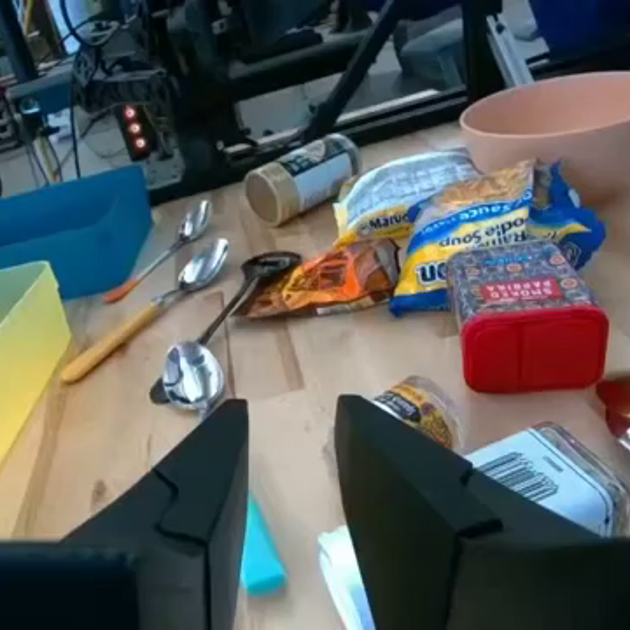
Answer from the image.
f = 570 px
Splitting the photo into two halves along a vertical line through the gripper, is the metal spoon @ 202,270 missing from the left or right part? right
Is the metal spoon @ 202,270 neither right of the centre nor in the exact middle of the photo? yes
